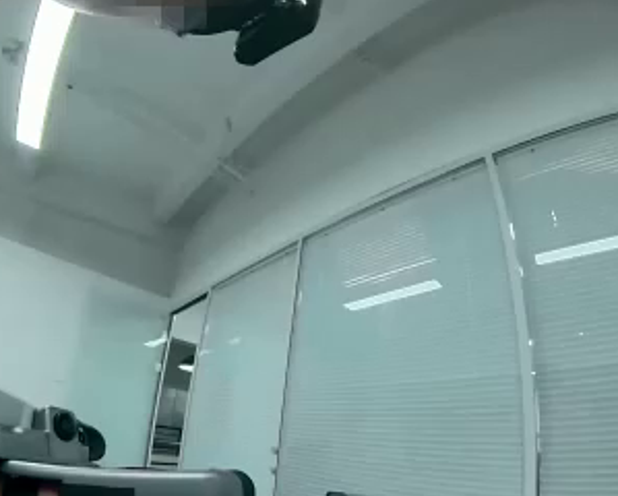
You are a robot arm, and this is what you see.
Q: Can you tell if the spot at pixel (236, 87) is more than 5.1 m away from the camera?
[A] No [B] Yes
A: [A]
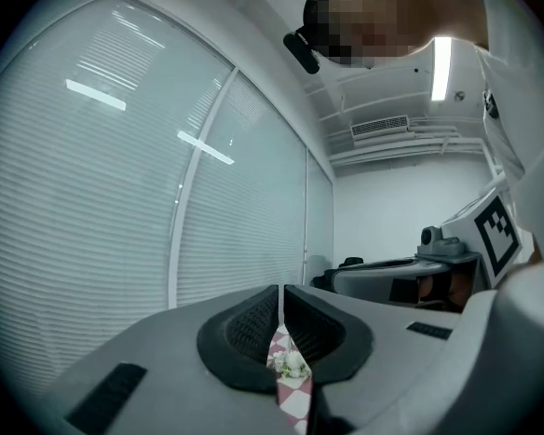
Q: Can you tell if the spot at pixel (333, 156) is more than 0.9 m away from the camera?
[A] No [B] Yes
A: [B]
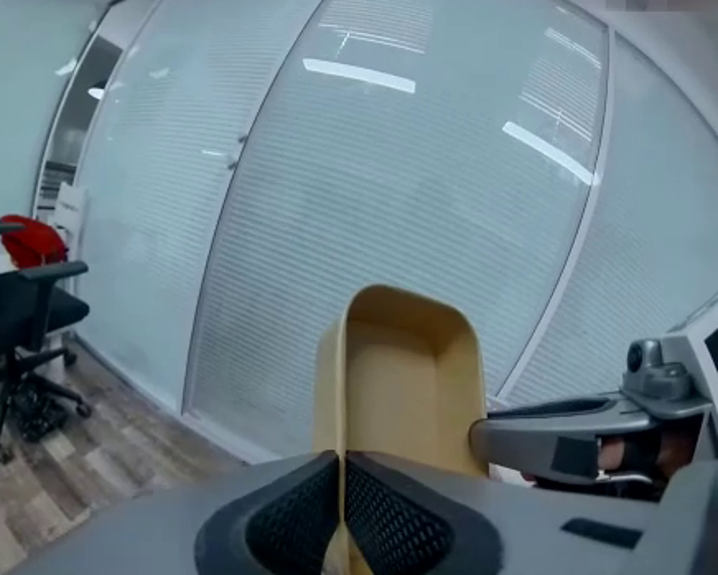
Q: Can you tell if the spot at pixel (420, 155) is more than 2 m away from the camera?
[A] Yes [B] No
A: [B]
